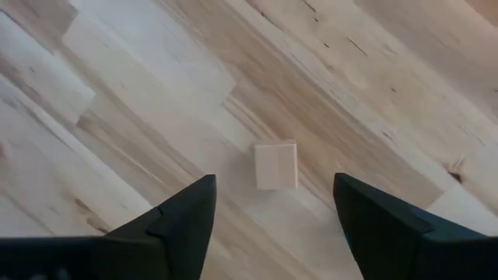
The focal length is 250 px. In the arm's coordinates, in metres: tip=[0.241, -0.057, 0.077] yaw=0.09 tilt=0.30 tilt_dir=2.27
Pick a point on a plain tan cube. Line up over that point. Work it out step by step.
Plain tan cube: pixel (275, 152)
Spot straight below the gripper: (285, 158)
Error right in the picture ≈ -0.007 m
Error up in the picture ≈ 0.004 m
Picture right, in the arm's axes = (cos(yaw), sin(yaw)) = (cos(0.09), sin(0.09)) = (0.996, 0.090)
Picture up, in the arm's axes = (-sin(yaw), cos(yaw)) = (-0.090, 0.996)
Move = error right · picture right + error up · picture up = -0.007 · (0.996, 0.090) + 0.004 · (-0.090, 0.996) = (-0.007, 0.003) m
Goal = tip + move = (0.241, -0.057) + (-0.007, 0.003) = (0.234, -0.054) m
Distance to move = √((-0.007)² + 0.003²) = 0.008 m
Already lined up (within 0.02 m)? 0.008 < 0.02, so yes
